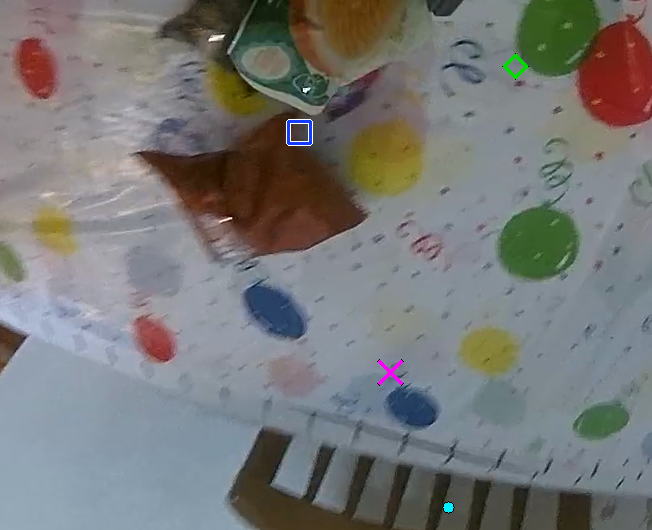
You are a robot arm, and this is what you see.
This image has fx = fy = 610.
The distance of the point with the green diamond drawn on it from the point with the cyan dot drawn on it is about 674 mm.
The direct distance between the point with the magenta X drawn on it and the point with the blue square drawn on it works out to 193 mm.
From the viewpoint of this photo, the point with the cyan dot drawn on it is 766 mm away.
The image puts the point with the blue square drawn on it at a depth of 300 mm.
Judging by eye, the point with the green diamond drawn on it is 241 mm from the camera.
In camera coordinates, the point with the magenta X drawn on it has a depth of 418 mm.
